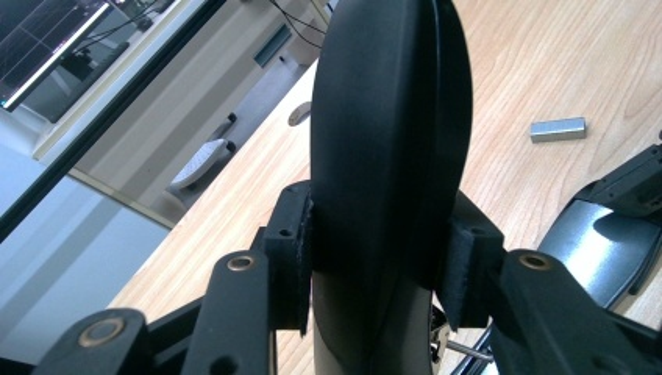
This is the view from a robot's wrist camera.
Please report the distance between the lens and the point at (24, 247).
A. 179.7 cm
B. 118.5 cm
B.
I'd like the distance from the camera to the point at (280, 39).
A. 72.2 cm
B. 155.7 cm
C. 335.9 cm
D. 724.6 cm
B.
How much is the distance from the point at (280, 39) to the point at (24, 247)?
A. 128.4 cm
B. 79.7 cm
A.
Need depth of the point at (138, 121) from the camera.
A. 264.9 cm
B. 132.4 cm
B.
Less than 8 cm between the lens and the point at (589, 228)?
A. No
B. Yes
A.
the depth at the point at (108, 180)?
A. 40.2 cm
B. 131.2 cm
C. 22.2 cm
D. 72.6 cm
B.
